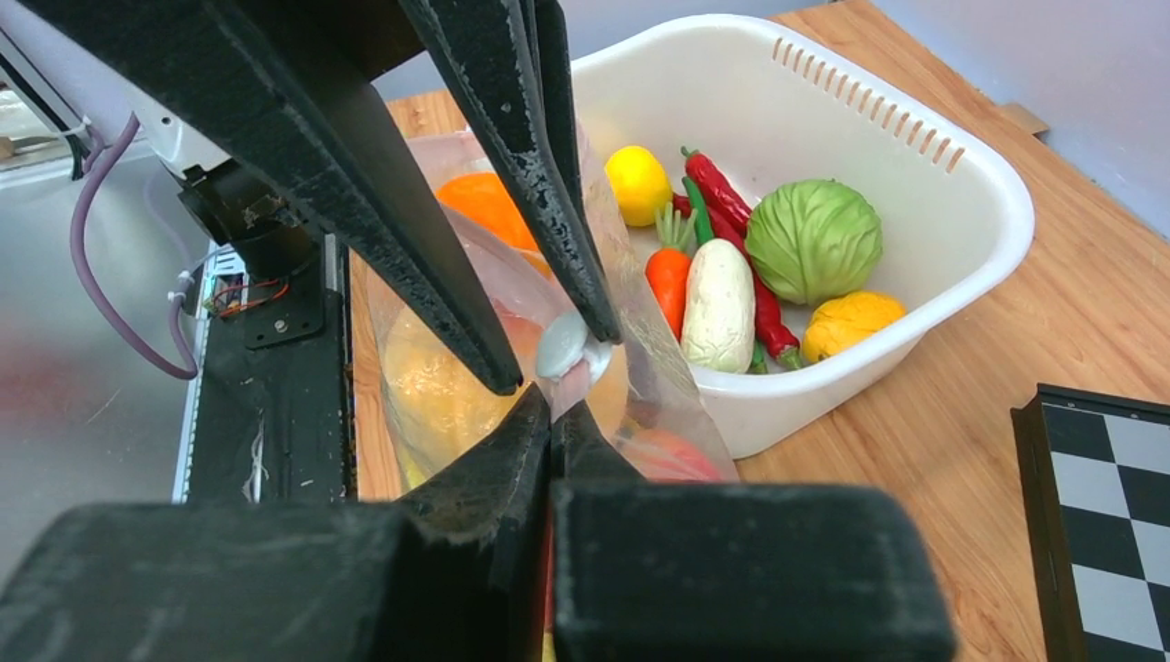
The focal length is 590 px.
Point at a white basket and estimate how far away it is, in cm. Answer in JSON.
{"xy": [720, 86], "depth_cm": 53.4}
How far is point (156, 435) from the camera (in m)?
0.48
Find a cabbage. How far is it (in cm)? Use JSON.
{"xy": [814, 228], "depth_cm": 42.7}
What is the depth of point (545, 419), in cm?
11.9
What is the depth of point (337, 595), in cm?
3.1
